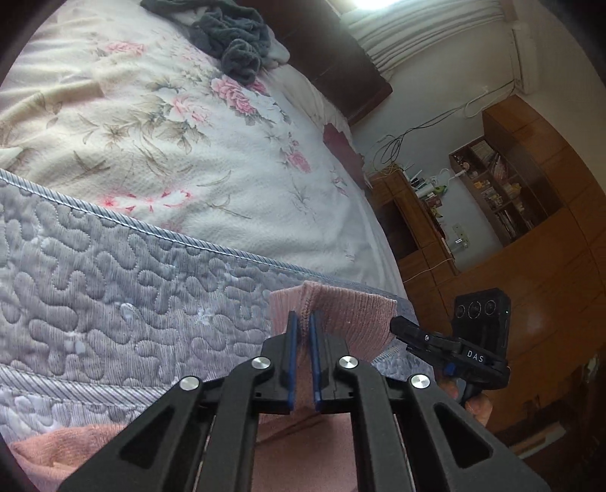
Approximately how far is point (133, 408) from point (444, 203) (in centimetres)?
272.4

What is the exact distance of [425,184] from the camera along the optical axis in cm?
190.4

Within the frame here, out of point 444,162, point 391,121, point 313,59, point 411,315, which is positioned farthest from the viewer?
point 444,162

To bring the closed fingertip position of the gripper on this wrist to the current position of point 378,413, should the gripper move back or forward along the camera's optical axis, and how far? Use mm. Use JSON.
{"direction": "back", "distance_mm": 80}

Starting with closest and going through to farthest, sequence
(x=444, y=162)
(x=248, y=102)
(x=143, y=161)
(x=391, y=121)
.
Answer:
(x=143, y=161) < (x=248, y=102) < (x=391, y=121) < (x=444, y=162)

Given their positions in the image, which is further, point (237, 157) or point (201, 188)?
point (237, 157)

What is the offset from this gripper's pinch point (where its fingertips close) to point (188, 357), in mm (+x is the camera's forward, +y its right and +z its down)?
(49, -104, 55)

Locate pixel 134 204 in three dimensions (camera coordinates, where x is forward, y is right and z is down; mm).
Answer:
(188, -173, -54)

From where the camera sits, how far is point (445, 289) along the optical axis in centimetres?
145.2

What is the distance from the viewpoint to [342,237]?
544 mm

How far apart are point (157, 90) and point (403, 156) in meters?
2.156

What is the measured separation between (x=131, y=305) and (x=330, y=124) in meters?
1.144

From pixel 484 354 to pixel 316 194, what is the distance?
0.491 metres

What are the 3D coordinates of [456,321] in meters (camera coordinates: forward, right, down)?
(0.253, 0.205, 0.085)

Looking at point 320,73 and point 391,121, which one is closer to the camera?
point 320,73

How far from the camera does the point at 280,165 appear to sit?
1.577 feet

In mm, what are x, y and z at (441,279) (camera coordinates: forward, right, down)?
(1491, 1017, 163)

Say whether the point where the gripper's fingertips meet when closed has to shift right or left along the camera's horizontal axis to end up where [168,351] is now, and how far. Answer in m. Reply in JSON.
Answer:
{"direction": "left", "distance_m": 0.118}

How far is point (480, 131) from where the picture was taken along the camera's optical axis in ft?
5.552

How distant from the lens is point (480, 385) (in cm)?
17.7

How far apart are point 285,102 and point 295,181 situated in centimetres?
47.3

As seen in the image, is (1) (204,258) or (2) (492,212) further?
(2) (492,212)

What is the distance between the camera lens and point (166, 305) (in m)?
0.188

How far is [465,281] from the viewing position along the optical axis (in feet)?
4.489

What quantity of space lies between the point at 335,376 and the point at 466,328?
25.3 cm

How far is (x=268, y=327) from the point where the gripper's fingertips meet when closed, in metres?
0.152

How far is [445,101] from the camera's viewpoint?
1395 millimetres
